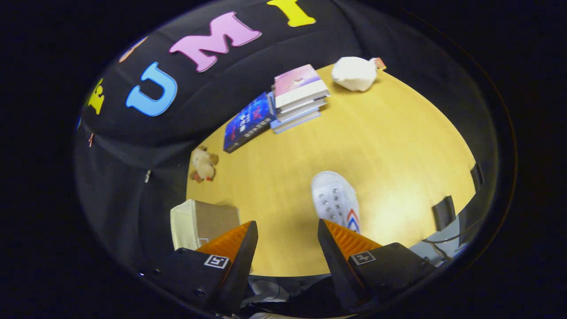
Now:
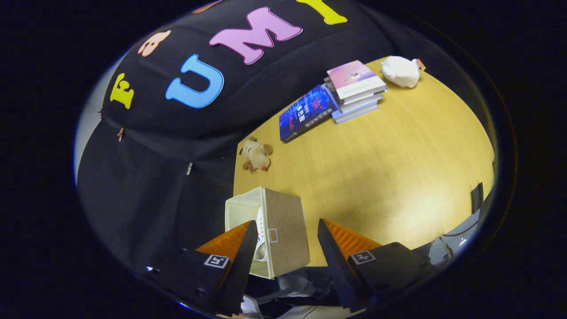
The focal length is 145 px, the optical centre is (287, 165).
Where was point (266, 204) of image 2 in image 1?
[196, 216]
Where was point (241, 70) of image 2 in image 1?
[195, 78]
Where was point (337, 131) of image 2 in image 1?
[276, 141]
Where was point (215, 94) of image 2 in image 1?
[168, 102]
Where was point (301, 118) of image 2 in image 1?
[242, 128]
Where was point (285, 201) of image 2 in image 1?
[217, 213]
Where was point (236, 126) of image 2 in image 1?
[189, 135]
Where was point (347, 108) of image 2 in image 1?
[285, 116]
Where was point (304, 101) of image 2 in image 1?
[248, 110]
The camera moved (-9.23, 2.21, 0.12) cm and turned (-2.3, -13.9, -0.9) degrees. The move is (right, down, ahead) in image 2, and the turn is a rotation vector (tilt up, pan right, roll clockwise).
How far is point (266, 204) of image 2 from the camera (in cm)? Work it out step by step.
Same point in image 1: (196, 216)
Lens distortion: too large to triangulate
Depth by eye ~ 31.8 cm
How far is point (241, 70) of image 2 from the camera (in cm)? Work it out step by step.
Same point in image 1: (195, 78)
Lens distortion: too large to triangulate
Depth by eye ~ 53.8 cm
